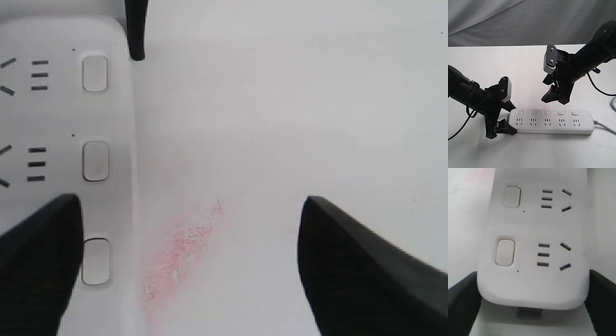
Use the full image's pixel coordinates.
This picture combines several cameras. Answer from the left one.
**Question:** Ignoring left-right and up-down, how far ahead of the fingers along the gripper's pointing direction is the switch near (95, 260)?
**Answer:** About 4.4 cm.

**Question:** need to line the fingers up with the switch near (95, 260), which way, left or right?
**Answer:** Left, judging by the image.

